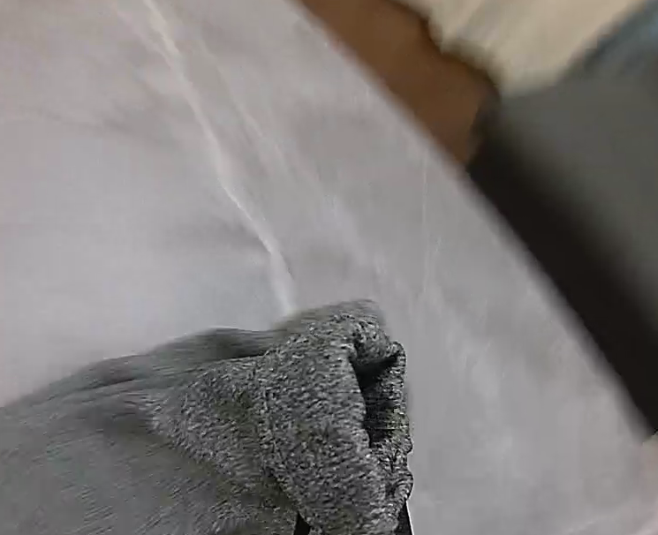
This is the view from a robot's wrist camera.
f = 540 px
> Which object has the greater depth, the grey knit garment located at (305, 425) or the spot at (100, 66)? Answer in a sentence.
The spot at (100, 66) is deeper.
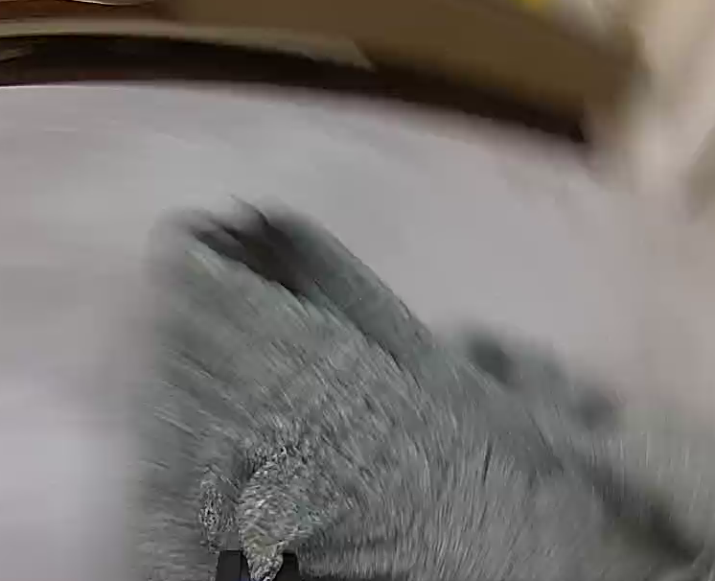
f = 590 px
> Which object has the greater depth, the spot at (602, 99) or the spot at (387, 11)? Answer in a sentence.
The spot at (602, 99) is deeper.
